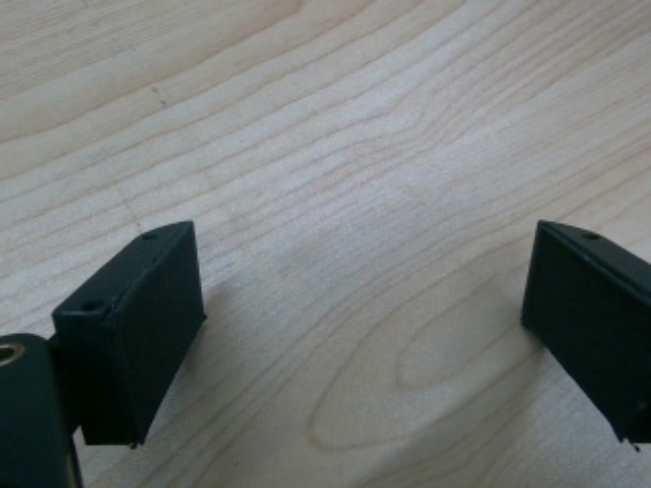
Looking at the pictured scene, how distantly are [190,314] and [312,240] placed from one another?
3.9 centimetres

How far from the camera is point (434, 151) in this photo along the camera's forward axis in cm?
12.8

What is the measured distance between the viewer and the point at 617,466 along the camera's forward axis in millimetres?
92

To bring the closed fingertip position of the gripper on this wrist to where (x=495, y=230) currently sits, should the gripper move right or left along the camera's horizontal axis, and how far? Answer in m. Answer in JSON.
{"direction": "right", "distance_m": 0.034}

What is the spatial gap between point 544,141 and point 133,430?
0.418 ft

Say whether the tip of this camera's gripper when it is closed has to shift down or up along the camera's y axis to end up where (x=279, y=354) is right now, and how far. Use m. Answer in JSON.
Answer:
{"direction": "down", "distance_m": 0.024}

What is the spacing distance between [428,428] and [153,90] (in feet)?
0.405

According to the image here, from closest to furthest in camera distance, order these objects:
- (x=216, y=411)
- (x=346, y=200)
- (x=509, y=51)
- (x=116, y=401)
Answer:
(x=116, y=401) < (x=216, y=411) < (x=346, y=200) < (x=509, y=51)

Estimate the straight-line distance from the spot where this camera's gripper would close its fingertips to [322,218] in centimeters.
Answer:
1.6

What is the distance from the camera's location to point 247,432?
0.312 feet

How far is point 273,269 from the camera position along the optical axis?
0.112 m

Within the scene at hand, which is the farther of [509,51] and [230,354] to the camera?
[509,51]

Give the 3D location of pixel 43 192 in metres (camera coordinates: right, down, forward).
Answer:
(-0.077, -0.014, 0.121)

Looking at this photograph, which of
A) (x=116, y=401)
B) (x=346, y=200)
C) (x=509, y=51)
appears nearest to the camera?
(x=116, y=401)

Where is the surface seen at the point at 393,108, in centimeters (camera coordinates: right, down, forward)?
(2.1, -4.1, 13.5)

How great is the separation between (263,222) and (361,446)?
59 mm

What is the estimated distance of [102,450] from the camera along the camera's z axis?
3.59 inches

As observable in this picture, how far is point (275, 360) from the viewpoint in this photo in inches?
4.00

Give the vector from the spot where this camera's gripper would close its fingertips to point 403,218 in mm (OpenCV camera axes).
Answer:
(10, -9, 7)

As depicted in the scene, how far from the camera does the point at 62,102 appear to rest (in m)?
0.135

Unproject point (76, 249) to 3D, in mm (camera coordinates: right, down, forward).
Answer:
(-64, 1, 114)

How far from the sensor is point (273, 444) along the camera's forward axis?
0.308 feet

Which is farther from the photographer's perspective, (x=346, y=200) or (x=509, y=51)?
(x=509, y=51)

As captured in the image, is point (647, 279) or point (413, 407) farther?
point (413, 407)

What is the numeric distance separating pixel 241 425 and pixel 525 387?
6.4 cm

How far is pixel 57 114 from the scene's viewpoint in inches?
5.24

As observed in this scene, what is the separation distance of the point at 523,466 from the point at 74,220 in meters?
0.123
